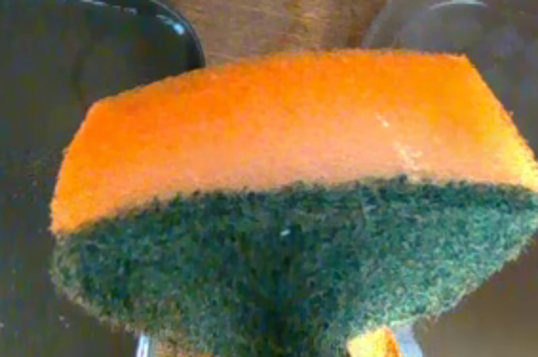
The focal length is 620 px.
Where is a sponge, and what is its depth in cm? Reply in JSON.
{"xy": [303, 190], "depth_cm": 6.2}
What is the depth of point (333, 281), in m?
0.07
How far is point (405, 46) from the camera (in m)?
0.26
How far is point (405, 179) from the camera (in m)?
0.06
